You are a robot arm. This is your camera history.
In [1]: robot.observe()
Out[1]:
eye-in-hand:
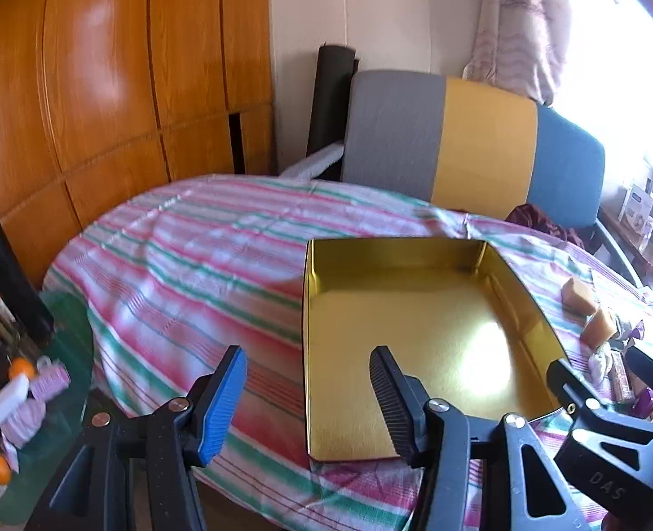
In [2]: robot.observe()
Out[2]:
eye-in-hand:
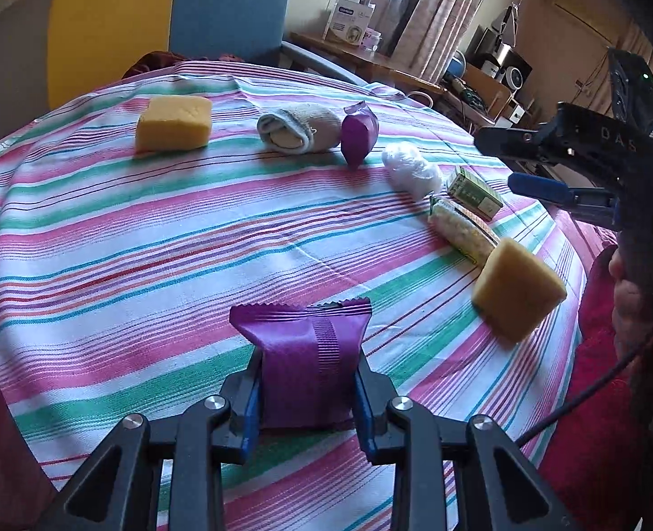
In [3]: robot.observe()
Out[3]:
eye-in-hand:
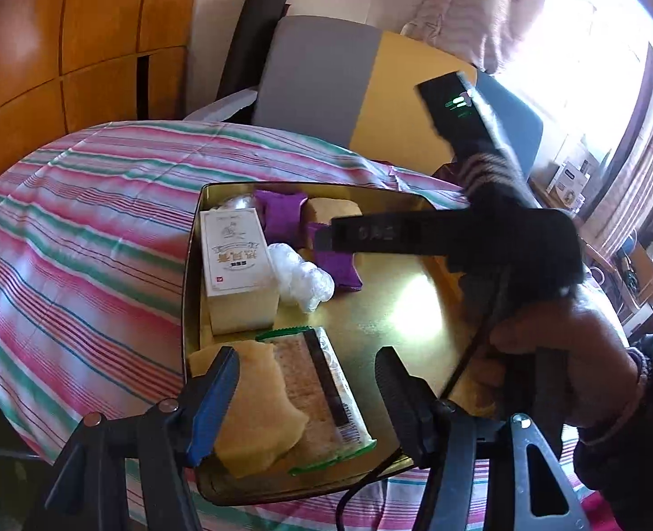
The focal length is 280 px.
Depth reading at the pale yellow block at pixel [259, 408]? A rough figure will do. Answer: roughly 13 cm
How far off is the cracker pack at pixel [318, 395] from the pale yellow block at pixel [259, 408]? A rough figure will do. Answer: roughly 5 cm
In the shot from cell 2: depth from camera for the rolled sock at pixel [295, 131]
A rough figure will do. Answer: roughly 21 cm
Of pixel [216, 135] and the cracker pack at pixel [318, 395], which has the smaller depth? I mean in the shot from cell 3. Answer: the cracker pack at pixel [318, 395]
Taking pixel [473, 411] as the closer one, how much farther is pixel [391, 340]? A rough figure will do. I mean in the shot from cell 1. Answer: roughly 8 cm
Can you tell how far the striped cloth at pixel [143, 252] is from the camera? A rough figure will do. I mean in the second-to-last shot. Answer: roughly 13 cm
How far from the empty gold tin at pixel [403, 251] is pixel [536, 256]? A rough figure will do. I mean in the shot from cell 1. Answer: roughly 31 cm
